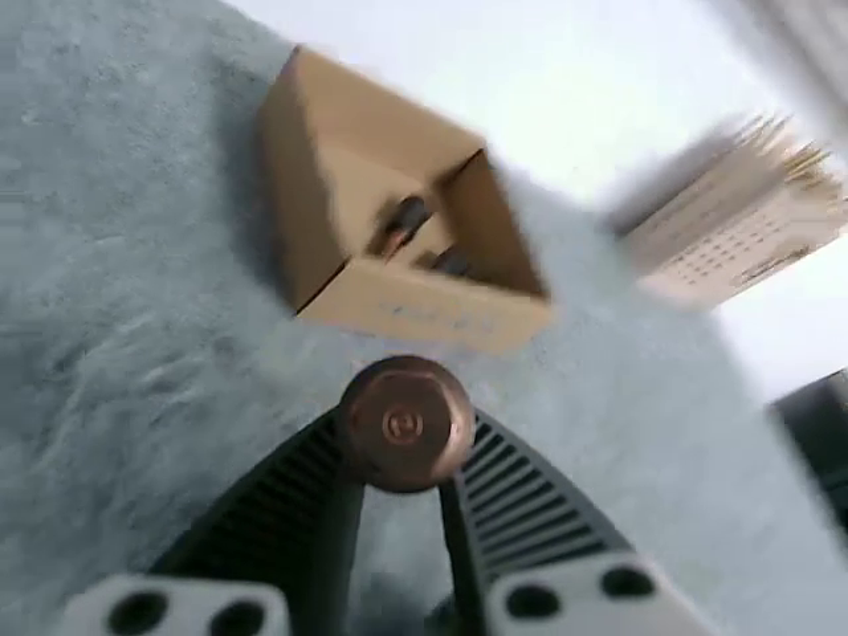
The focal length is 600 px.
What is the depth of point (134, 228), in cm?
25.2
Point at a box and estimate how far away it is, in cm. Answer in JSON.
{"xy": [349, 146], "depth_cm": 39.2}
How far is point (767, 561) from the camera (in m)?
0.47
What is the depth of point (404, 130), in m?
0.39
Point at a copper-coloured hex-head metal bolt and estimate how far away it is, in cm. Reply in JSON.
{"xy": [404, 423], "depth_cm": 10.1}
